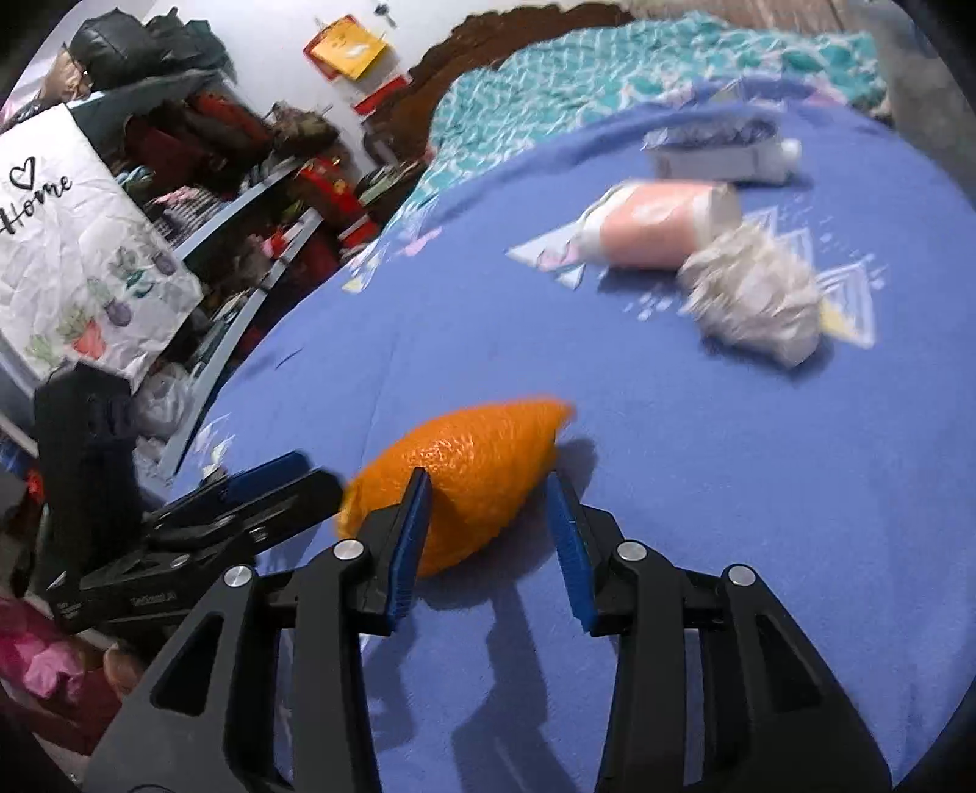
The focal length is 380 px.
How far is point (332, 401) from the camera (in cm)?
31.2
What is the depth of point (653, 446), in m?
0.142
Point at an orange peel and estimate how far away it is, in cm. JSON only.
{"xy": [463, 476], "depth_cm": 12.6}
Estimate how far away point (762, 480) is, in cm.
10.8
